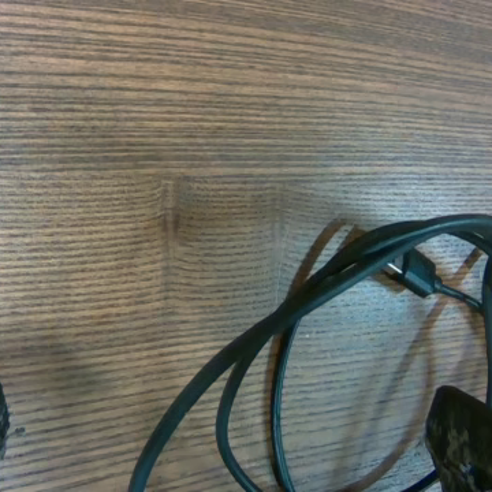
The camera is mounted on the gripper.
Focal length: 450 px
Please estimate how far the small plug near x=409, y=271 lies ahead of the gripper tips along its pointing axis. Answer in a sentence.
Along the tool axis, the small plug near x=409, y=271 sits beyond the tool tip by 7.1cm.
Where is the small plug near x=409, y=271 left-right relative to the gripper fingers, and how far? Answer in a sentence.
In the left-right direction, the small plug near x=409, y=271 is displaced from the claw by 6.8cm right.
